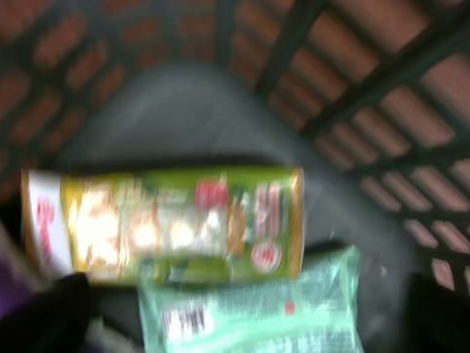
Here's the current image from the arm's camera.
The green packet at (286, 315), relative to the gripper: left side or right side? right
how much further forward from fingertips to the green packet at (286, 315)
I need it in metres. approx. 0.062 metres
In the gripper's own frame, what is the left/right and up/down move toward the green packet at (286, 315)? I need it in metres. 0.026 metres to the right and 0.083 metres down
